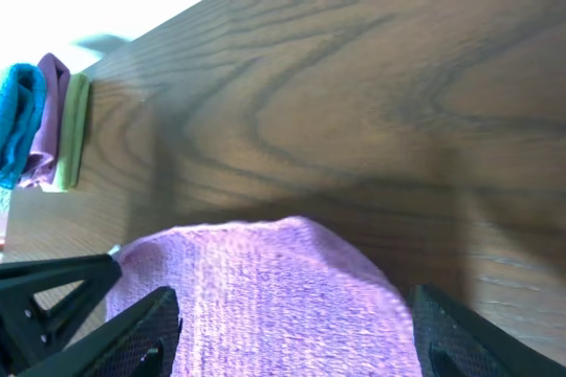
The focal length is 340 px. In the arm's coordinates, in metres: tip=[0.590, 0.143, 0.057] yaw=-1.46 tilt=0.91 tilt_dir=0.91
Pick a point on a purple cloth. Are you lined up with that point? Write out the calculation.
Purple cloth: pixel (41, 161)
Where the gripper would land if lowered vertically: (389, 289)
Offset right in the picture: about -0.412 m
Offset up in the picture: about 0.107 m
Picture right, in the arm's axes = (cos(yaw), sin(yaw)) = (cos(-1.46), sin(-1.46)) = (0.111, -0.994)
Picture up, in the arm's axes = (-sin(yaw), cos(yaw)) = (0.994, 0.111)
Move = offset right * picture right + offset up * picture up = -0.412 * (0.111, -0.994) + 0.107 * (0.994, 0.111) = (0.061, 0.421) m
New position = tip + move = (0.590, 0.143) + (0.061, 0.421) = (0.651, 0.564) m
Distance to move = sqrt(0.061^2 + 0.421^2) = 0.425 m
Lined up (within 0.02 m)? 0.425 >= 0.02, so no
